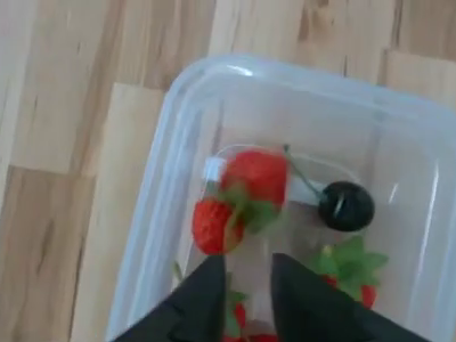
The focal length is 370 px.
For this frame, decide whether the end effector is aligned with the produce at 251,187 to within 2 cm. (yes/no)
Yes
Need the left-right offset of the tupperware at 343,88 wrt the fingertips. No need to be exact.
4 cm to the right, approximately.
How far must I push the gripper forward so the fingertips line up with the produce at 251,187? No need to be exact.
About 6 cm.
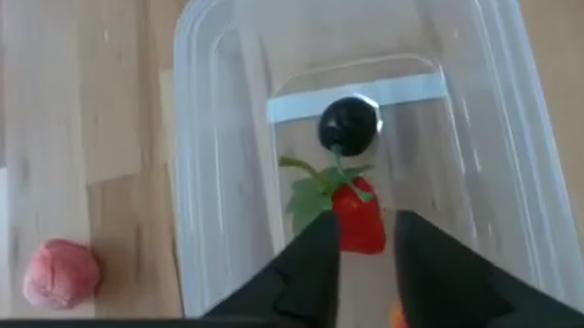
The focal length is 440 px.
How far must I push the gripper forward so the fingertips line up with the dark round berry at 349,124? No need to be exact.
About 8 cm.
